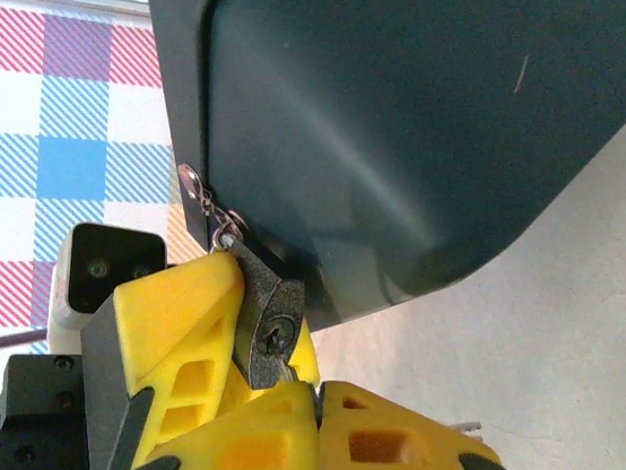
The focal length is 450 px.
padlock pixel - x=268, y=327
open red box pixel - no open red box in this image
